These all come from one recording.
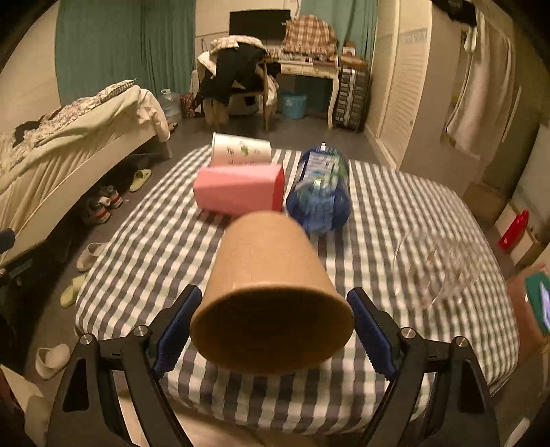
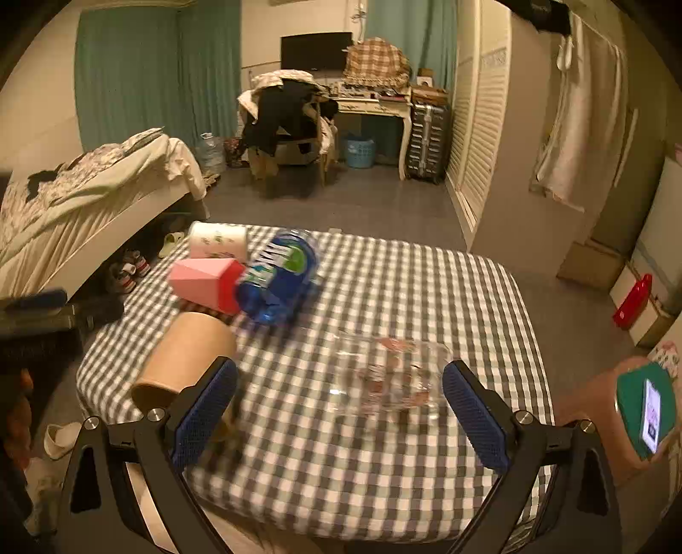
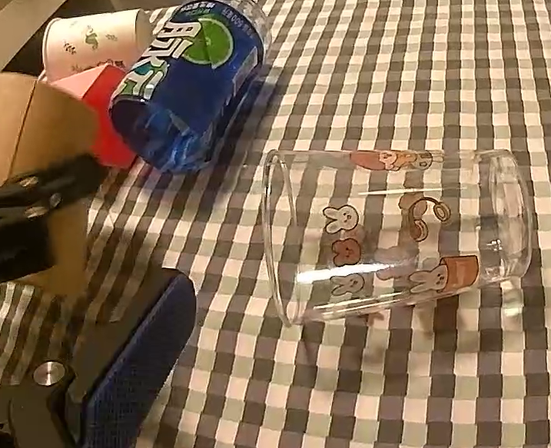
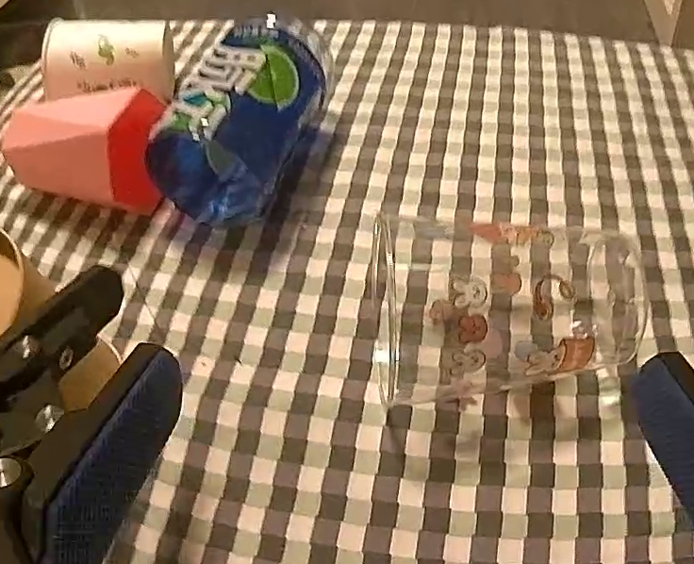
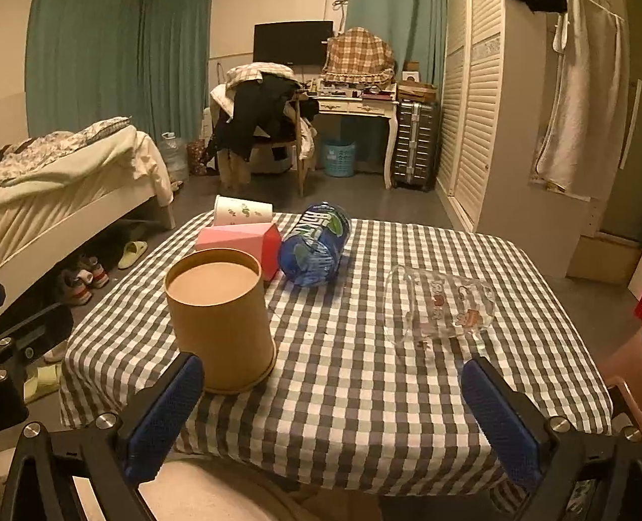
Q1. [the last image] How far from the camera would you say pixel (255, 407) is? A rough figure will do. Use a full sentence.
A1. Seen from the camera, pixel (255, 407) lies at a depth of 0.21 m.

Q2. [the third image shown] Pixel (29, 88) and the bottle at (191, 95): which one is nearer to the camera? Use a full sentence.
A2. Comparing pixel (29, 88) and the bottle at (191, 95), the smaller distance from the camera belongs to pixel (29, 88).

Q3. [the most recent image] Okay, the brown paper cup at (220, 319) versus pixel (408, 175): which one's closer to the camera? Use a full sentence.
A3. For the brown paper cup at (220, 319) versus pixel (408, 175), closer to the camera is the brown paper cup at (220, 319).

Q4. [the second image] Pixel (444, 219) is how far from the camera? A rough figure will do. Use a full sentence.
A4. Seen from the camera, pixel (444, 219) lies at a depth of 1.63 m.

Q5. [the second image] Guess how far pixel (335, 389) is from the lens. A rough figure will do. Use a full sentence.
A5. The distance from the camera to pixel (335, 389) is 0.24 m.

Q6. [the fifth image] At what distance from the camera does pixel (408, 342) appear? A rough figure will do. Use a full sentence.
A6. Pixel (408, 342) lies at roughly 0.28 m from the camera.

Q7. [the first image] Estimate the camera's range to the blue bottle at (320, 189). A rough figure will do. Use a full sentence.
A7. Measured from the camera, the blue bottle at (320, 189) is 0.19 m away.

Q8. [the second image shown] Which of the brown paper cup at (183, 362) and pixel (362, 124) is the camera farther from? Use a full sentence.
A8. Comparing pixel (362, 124) and the brown paper cup at (183, 362), the more distant object is pixel (362, 124).

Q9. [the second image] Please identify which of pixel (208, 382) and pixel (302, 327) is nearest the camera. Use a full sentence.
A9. Comparing pixel (208, 382) with pixel (302, 327), the nearer to the camera is pixel (208, 382).

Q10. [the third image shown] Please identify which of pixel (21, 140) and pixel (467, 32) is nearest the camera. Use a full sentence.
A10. Of pixel (21, 140) and pixel (467, 32), the lower depth value goes to pixel (21, 140).

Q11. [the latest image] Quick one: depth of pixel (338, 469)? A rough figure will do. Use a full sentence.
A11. The z-distance from the camera to pixel (338, 469) is 0.19 m.

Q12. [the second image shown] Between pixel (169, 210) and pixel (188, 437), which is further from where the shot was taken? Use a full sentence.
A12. Of pixel (188, 437) and pixel (169, 210), the more distant from the viewpoint is pixel (169, 210).

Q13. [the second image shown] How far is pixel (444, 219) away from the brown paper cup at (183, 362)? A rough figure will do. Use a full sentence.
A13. The distance from pixel (444, 219) to the brown paper cup at (183, 362) is 1.75 m.

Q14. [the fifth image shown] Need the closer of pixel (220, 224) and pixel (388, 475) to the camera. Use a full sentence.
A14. Of pixel (388, 475) and pixel (220, 224), the one nearer the lens is pixel (388, 475).

